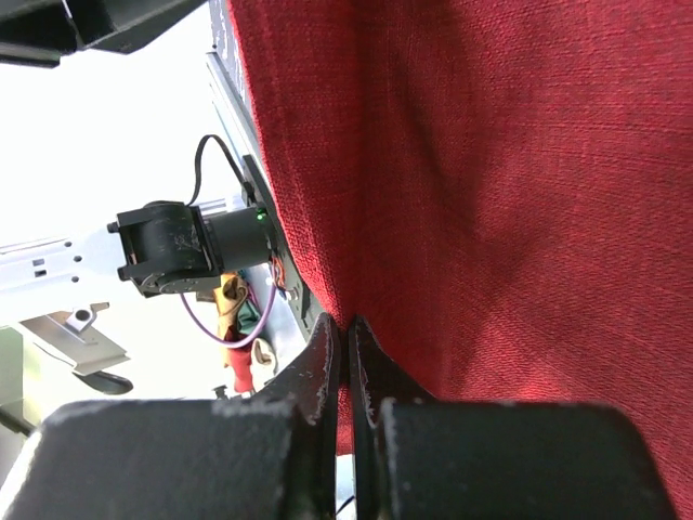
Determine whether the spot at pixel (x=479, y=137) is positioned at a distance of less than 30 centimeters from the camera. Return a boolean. true
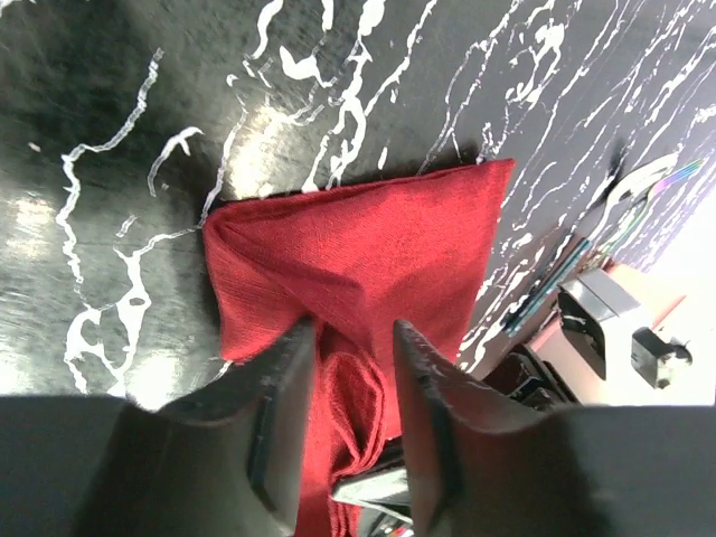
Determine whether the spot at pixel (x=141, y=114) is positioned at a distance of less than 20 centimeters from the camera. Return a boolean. true
